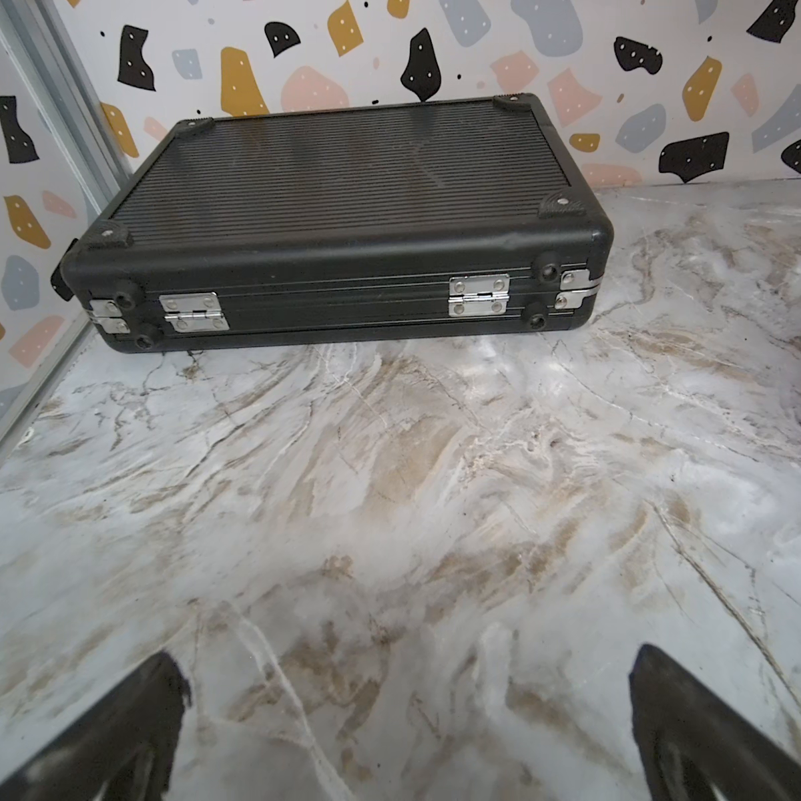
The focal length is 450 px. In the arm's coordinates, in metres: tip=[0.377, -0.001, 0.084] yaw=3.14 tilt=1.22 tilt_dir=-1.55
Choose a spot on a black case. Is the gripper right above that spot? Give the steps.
Black case: pixel (327, 221)
Where the gripper would land: (420, 740)
Error right in the image ≈ -0.043 m
Error up in the image ≈ 0.219 m
Image right, in the arm's axes = (cos(yaw), sin(yaw)) = (cos(3.14), sin(3.14)) = (-1.000, 0.002)
Image up, in the arm's axes = (-sin(yaw), cos(yaw)) = (-0.002, -1.000)
Move = error right * image right + error up * image up = -0.043 * (-1.000, 0.002) + 0.219 * (-0.002, -1.000) = (0.043, -0.219) m
Target = tip + move = (0.377, -0.001) + (0.043, -0.219) = (0.420, -0.220) m
Distance to move = sqrt(0.043^2 + (-0.219)^2) = 0.223 m
Lined up (within 0.02 m)? 0.223 >= 0.02, so no
